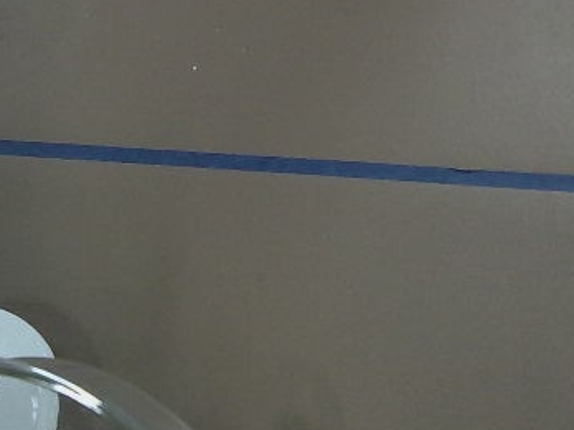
1. Compute the depth of the point at column 43, row 206 in camera coordinates. [cm] Answer in a sentence.
From the viewpoint of this photo, the point at column 43, row 206 is 41.1 centimetres away.
2. Out of the point at column 174, row 368 and the point at column 192, row 42, which is closer in? Answer in a sentence.
When the point at column 174, row 368 and the point at column 192, row 42 are compared by distance to the camera, the closer is the point at column 174, row 368.
3. Depth reading at the point at column 38, row 127? [cm] Answer in a sentence.
The camera is separated from the point at column 38, row 127 by 43.1 centimetres.
4. Depth estimate for the point at column 17, row 267, please. [cm] Answer in a sentence.
The camera is separated from the point at column 17, row 267 by 39.8 centimetres.
5. Taking depth into account, what's the distance between the point at column 78, row 190 and the point at column 192, row 42? [cm] Answer in a sentence.
The distance of the point at column 78, row 190 from the point at column 192, row 42 is about 11.3 centimetres.
6. What is the depth value of the point at column 523, row 261? [cm] Answer in a sentence.
The camera sees the point at column 523, row 261 at a depth of 39.2 centimetres.
7. How far is the point at column 78, row 190 from where the picture was taken? [cm] Answer in a sentence.
The range from the camera to the point at column 78, row 190 is 41.4 centimetres.
